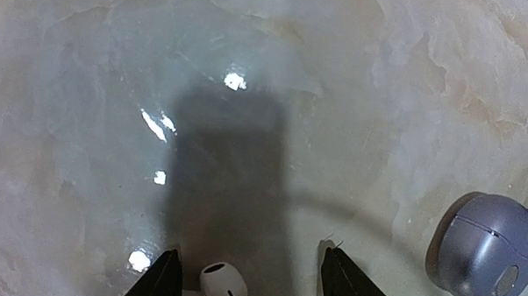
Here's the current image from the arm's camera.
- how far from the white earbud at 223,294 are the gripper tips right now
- 14 millimetres
